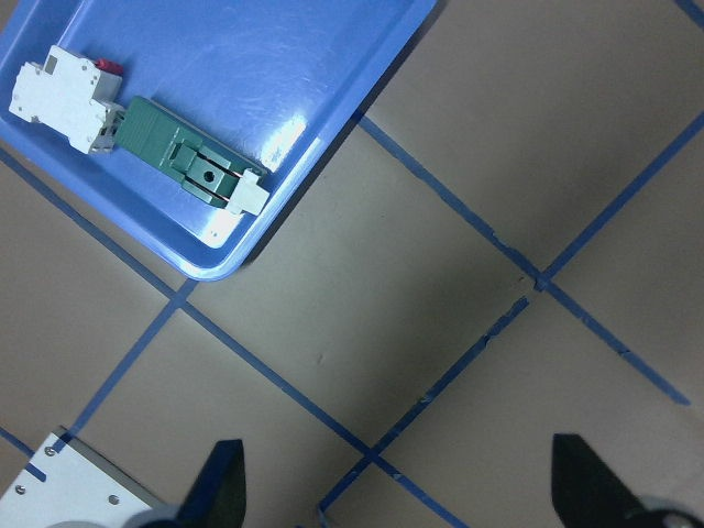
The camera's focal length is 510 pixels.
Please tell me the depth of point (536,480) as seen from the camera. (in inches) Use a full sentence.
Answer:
From the viewpoint of this photo, point (536,480) is 19.7 in away.
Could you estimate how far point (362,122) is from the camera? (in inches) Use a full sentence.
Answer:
The range from the camera to point (362,122) is 17.3 in.
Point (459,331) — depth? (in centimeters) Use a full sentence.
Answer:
The estimated depth of point (459,331) from the camera is 47.4 cm.
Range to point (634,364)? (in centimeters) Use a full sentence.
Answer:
From the lens, point (634,364) is about 47.0 cm away.
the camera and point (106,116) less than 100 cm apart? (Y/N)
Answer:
Y
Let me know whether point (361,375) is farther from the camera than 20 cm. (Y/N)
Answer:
Y
